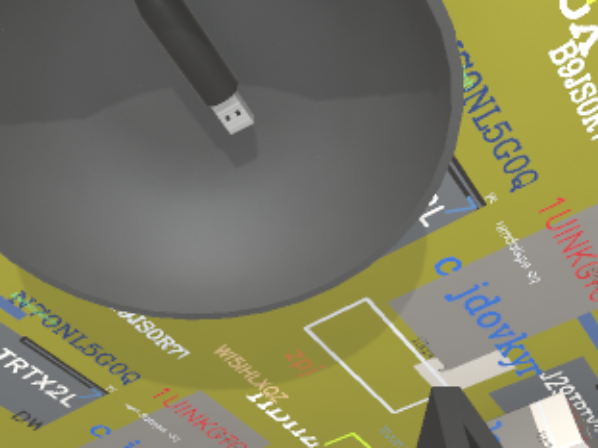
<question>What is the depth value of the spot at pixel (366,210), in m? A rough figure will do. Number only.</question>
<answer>0.24</answer>
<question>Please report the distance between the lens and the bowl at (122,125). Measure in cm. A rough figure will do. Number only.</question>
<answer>23</answer>
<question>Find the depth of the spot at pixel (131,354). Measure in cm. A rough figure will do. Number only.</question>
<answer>31</answer>
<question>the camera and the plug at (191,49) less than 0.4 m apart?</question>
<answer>Yes.</answer>
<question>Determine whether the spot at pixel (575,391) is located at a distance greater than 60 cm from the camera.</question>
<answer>No.</answer>
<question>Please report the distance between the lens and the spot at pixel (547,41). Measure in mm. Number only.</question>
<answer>232</answer>
